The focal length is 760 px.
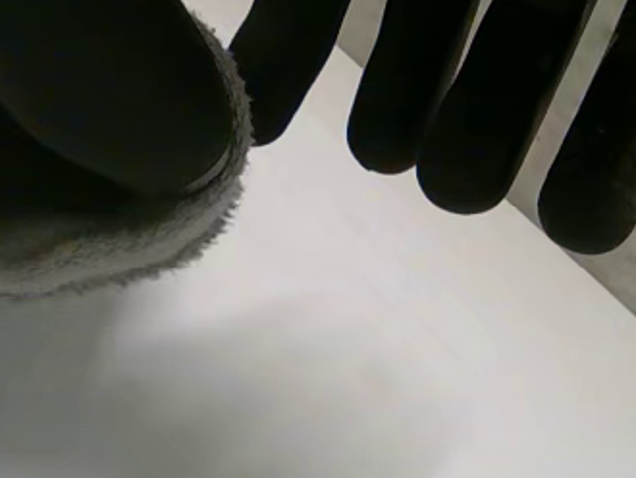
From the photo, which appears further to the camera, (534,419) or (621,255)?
(621,255)

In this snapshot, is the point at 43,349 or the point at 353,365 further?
the point at 353,365

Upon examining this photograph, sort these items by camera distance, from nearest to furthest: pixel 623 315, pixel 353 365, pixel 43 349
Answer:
pixel 43 349 < pixel 353 365 < pixel 623 315

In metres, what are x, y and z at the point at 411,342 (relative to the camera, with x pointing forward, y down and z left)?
(0.354, 0.048, -0.044)

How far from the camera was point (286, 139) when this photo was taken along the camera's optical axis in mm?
455

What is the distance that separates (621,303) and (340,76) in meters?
0.294

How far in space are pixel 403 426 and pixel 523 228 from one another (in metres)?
0.337

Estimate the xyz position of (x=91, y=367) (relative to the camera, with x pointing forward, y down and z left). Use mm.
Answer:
(238, 40, 70)

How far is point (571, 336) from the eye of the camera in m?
0.477

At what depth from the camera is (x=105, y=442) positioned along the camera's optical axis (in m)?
0.220

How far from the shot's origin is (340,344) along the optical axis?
321mm

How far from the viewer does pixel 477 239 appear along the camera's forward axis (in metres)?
0.513

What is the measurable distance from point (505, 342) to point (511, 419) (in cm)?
6.7

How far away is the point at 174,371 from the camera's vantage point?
0.839 ft

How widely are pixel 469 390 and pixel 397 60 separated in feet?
0.779

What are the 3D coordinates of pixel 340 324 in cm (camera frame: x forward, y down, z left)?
(33.3, 3.7, -1.0)

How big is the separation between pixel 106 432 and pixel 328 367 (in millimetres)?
104

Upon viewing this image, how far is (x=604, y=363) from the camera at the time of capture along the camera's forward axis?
47.5 cm

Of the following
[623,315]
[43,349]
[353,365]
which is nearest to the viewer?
[43,349]

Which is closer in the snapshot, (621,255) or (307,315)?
(307,315)

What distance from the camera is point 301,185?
0.416 metres

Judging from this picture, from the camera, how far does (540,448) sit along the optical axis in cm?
34.7

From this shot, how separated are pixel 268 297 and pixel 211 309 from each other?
34 mm
